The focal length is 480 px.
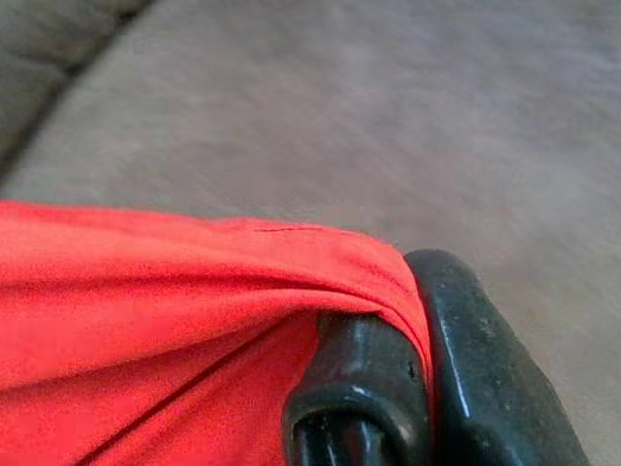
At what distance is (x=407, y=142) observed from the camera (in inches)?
11.18

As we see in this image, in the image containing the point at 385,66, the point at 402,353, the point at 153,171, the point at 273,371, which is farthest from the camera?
the point at 385,66

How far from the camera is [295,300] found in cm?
7.0

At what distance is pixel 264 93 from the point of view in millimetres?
292

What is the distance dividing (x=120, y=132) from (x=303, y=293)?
246 mm

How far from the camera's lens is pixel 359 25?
1.060 feet

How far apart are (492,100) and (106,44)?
9.94 inches

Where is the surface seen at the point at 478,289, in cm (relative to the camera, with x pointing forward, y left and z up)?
(7.3, -2.6, -0.9)

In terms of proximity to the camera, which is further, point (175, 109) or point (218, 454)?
point (175, 109)

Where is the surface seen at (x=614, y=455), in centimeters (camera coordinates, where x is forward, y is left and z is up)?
(24.6, -15.8, -11.6)

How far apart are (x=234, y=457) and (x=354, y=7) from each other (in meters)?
0.314

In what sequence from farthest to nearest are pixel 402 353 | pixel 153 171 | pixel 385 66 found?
1. pixel 385 66
2. pixel 153 171
3. pixel 402 353

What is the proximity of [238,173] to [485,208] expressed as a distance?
0.143 metres

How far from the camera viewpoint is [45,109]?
11.16 inches

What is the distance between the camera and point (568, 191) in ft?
0.922

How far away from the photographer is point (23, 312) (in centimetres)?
9.9

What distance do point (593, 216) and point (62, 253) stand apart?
11.15 inches

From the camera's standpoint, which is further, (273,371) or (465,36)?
(465,36)

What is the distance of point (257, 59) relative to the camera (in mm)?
303

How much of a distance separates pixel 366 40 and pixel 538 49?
12.6cm

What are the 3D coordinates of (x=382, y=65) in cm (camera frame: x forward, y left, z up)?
(30.8, -4.7, 11.0)

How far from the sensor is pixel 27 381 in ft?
0.335

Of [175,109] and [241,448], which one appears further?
[175,109]
